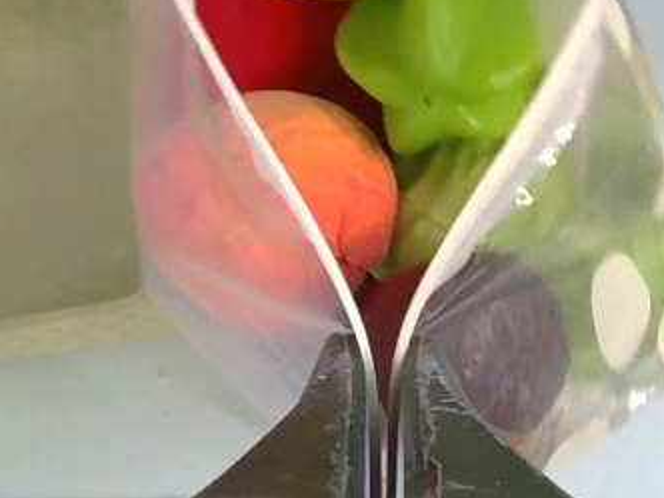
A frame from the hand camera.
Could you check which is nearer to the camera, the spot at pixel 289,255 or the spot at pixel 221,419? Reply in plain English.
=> The spot at pixel 289,255, by the look of it.
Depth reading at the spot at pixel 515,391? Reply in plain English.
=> Maybe 6.4 in.
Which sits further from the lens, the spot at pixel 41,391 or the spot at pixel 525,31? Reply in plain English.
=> The spot at pixel 41,391 is the more distant one.
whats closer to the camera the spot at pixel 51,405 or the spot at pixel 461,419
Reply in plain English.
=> That's the spot at pixel 461,419.
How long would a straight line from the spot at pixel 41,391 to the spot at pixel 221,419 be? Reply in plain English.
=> Roughly 3.2 in in a straight line.
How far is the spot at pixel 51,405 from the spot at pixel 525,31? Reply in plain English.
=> roughly 11.0 in
